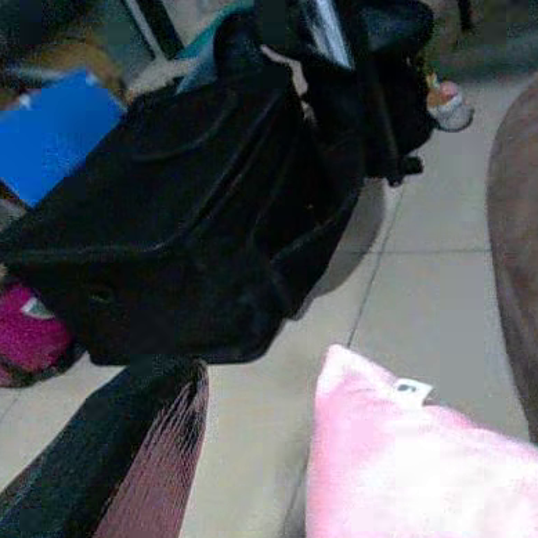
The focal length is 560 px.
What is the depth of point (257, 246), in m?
0.771
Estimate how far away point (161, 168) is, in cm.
84.0
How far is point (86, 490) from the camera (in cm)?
6.0
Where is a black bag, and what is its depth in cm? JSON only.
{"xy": [195, 228], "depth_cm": 68.8}
